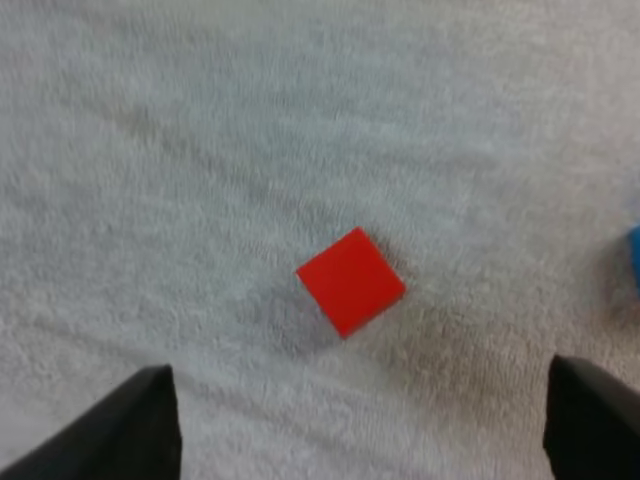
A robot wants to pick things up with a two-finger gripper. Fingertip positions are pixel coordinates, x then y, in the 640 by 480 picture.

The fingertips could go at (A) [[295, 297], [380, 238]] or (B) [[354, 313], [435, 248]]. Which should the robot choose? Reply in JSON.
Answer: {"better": "A", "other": "finger_hits_object"}

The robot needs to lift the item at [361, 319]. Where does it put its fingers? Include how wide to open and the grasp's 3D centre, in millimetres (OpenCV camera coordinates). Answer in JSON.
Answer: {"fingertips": [[304, 322], [399, 251]], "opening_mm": 61, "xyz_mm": [13, 19, 310]}

